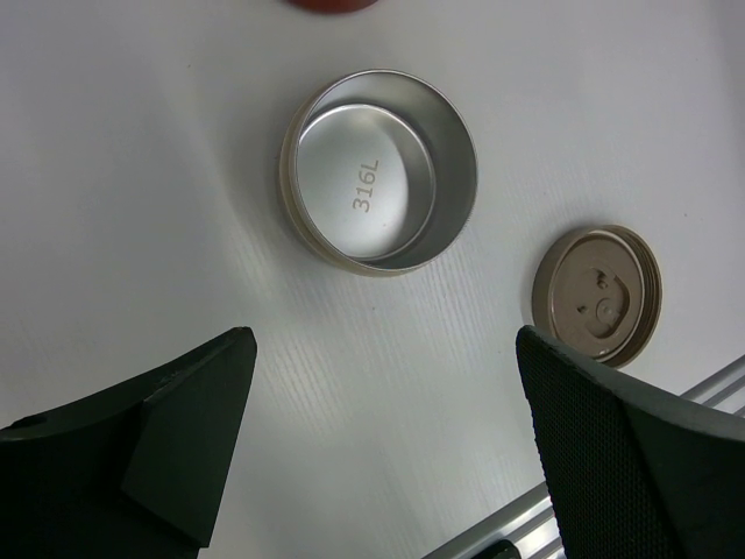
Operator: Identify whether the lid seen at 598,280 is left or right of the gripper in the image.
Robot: Right
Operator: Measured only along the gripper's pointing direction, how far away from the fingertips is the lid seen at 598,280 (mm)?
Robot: 155 millimetres
